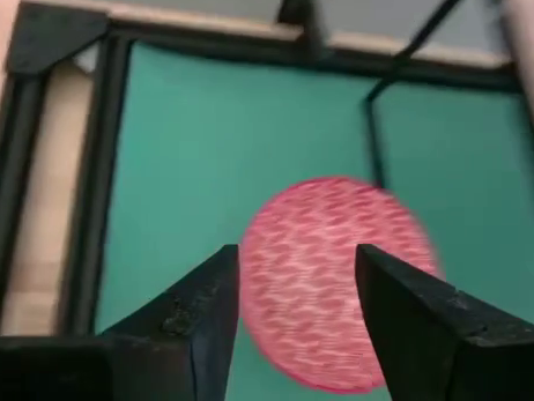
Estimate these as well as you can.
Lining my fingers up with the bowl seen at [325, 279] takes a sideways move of 0.025 m to the right.
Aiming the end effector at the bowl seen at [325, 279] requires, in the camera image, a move down.
